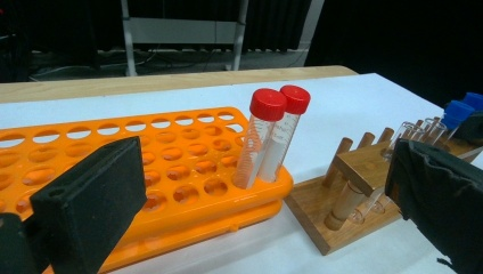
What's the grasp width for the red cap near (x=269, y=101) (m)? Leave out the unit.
0.020
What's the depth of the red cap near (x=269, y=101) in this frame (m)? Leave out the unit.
0.141
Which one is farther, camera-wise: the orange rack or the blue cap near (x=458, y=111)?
blue cap
